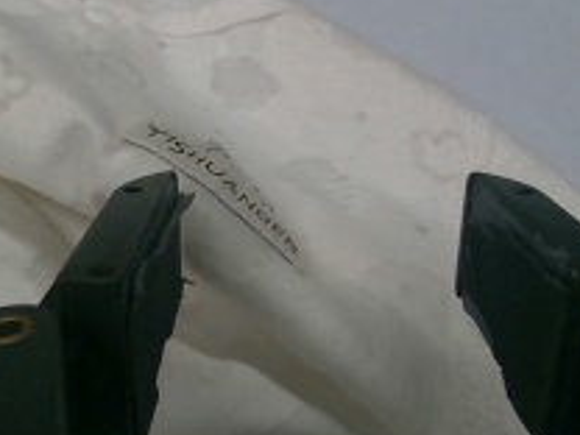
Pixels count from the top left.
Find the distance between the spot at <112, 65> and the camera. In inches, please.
6.1

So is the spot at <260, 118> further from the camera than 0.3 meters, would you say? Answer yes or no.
no

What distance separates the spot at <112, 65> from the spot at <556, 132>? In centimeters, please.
12.6

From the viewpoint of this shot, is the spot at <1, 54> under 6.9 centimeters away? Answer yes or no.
no

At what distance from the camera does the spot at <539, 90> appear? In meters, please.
0.184

